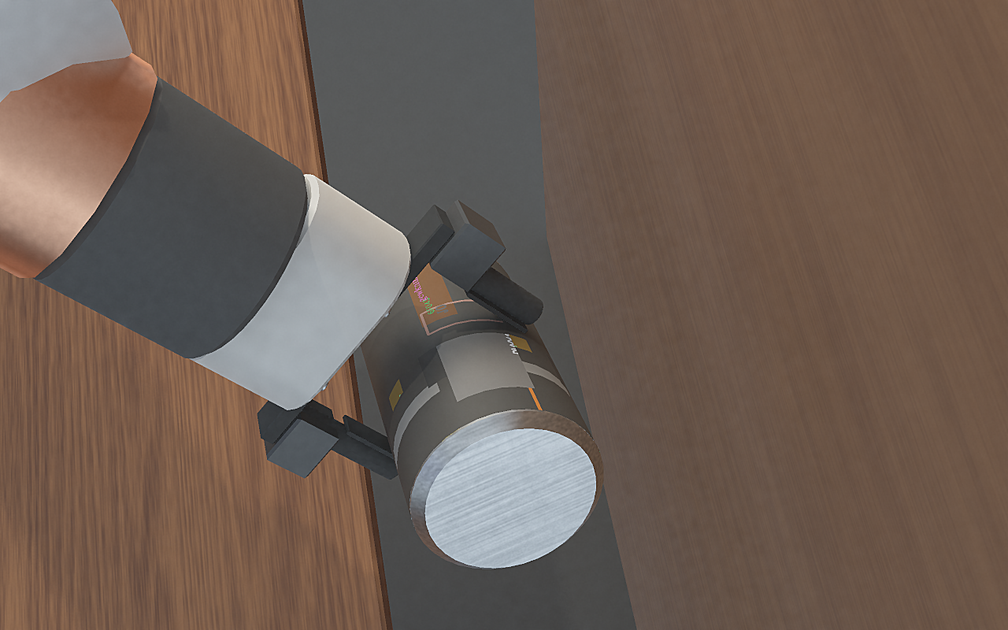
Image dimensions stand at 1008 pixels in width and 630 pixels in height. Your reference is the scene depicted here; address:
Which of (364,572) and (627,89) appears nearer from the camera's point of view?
(364,572)

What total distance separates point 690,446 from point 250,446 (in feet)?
1.062

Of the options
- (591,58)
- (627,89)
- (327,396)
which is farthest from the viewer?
(591,58)

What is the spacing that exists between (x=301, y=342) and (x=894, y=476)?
0.197m

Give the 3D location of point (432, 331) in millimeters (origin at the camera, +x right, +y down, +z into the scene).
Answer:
(-25, 6, 443)

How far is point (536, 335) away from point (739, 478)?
252 mm

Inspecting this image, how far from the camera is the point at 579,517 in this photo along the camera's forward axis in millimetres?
424

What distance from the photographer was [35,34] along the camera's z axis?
0.331m

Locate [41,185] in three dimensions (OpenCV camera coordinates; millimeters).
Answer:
(-126, -35, 342)

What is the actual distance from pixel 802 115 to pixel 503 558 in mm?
183

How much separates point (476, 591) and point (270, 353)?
1141 mm

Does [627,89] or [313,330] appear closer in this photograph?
[313,330]

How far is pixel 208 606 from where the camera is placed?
57.1 cm

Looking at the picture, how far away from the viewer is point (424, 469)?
1.315ft

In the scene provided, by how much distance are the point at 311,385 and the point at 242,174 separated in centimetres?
7.8

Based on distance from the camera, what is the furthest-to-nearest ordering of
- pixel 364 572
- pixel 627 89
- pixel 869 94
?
pixel 627 89 → pixel 364 572 → pixel 869 94

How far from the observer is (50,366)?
628mm

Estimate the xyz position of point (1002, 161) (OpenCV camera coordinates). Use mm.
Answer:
(114, -35, 287)

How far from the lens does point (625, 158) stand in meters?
0.859

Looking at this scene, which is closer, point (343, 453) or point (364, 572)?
point (343, 453)

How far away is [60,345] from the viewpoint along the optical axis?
0.633 metres

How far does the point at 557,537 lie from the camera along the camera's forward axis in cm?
42.6

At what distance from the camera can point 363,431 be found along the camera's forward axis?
0.459m
